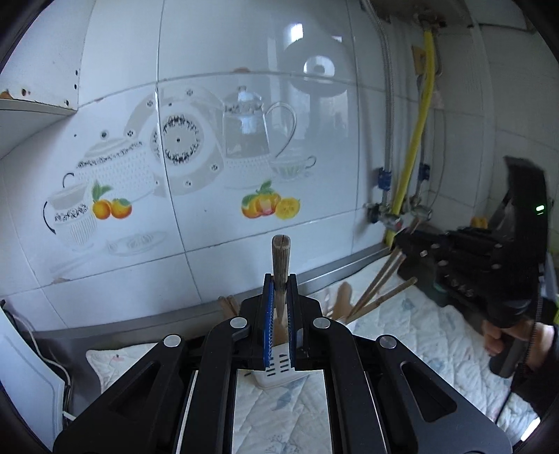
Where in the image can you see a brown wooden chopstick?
[280,258]

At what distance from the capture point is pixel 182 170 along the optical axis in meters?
0.262

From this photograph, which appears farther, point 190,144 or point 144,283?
point 144,283

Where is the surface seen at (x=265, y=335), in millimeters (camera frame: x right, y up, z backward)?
(-6, -43, -76)

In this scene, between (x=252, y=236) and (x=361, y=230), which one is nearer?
(x=252, y=236)

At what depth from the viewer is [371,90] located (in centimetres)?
33.5

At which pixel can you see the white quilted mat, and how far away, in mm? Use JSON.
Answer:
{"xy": [412, 335], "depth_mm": 355}

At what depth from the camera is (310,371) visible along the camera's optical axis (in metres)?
0.321

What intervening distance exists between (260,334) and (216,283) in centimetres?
29.9

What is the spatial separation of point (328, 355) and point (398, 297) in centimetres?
50.9

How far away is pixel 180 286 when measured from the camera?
1.058 feet

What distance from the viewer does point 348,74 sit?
0.304 meters

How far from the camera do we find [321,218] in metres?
0.397

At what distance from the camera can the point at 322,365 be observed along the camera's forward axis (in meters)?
0.066

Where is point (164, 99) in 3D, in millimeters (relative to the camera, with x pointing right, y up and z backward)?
(-151, 164, -213)

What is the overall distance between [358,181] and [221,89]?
0.298 meters

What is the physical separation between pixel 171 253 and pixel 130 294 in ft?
0.379

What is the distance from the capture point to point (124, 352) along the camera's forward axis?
0.888 ft

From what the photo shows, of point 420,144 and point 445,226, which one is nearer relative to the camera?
point 420,144
